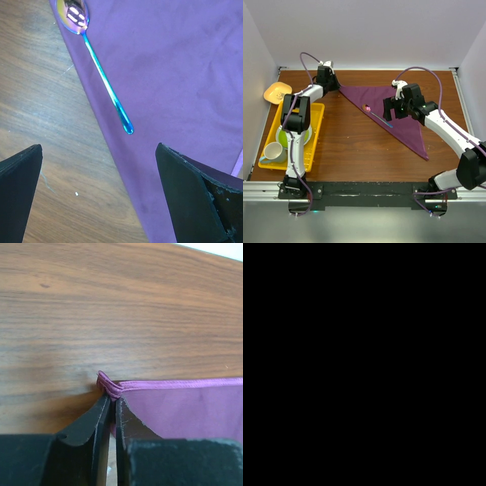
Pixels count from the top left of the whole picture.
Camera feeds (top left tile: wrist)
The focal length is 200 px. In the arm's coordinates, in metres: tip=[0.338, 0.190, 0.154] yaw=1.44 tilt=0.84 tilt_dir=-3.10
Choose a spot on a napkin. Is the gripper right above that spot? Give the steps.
Napkin: at (177, 76)
Spot straight below the gripper: (117, 131)
Offset right in the image: about 0.080 m
Offset up in the image: about 0.076 m
Image right, in the arm's axes = (cos(yaw), sin(yaw)) = (cos(1.44), sin(1.44)) = (0.130, 0.991)
Image up, in the arm's axes = (-sin(yaw), cos(yaw)) = (-0.991, 0.130)
Move = offset right * image right + offset up * image up = 0.080 * (0.130, 0.991) + 0.076 * (-0.991, 0.130) = (-0.065, 0.089) m
Target = tip + move = (0.338, 0.190) + (-0.065, 0.089) = (0.273, 0.279) m
Length of the move = sqrt((-0.065)^2 + 0.089^2) = 0.110 m
Lined up (within 0.02 m)? 0.110 >= 0.02, so no
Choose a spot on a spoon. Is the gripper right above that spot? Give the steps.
Spoon: at (101, 76)
Spot straight below the gripper: (117, 131)
Offset right in the image: about -0.022 m
Offset up in the image: about 0.079 m
Image right, in the arm's axes = (cos(yaw), sin(yaw)) = (cos(1.44), sin(1.44)) = (0.130, 0.991)
Image up, in the arm's axes = (-sin(yaw), cos(yaw)) = (-0.991, 0.130)
Move = offset right * image right + offset up * image up = -0.022 * (0.130, 0.991) + 0.079 * (-0.991, 0.130) = (-0.081, -0.012) m
Target = tip + move = (0.338, 0.190) + (-0.081, -0.012) = (0.257, 0.178) m
Length of the move = sqrt((-0.081)^2 + (-0.012)^2) = 0.082 m
Lined up (within 0.02 m)? 0.082 >= 0.02, so no
